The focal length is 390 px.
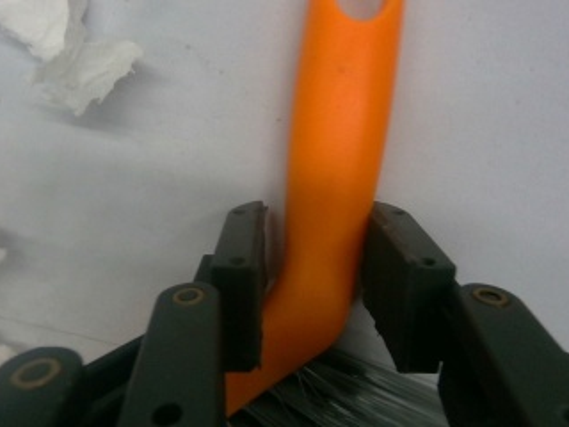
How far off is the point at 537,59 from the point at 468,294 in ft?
0.270

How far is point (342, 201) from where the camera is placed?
3.38 inches

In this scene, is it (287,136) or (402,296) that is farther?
(287,136)

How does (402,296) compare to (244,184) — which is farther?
(244,184)

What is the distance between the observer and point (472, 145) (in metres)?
0.111

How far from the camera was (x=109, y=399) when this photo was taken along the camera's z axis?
0.060 meters

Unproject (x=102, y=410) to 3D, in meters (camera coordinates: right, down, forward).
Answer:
(-0.028, 0.030, 0.058)

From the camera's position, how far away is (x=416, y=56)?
0.357 ft

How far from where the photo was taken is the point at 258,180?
0.359 ft

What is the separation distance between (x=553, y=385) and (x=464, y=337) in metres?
0.014

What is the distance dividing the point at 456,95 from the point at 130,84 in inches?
3.61

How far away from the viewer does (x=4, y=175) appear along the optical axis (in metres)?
0.107

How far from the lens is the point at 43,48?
0.322 ft

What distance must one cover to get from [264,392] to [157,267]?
0.045 m

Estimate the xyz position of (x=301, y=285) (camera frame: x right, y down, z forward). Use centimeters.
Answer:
(0.4, 1.6, 8.8)

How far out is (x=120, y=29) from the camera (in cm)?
10.6

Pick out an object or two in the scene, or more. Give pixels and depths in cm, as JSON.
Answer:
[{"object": "orange handle", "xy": [340, 134], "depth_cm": 8.3}]
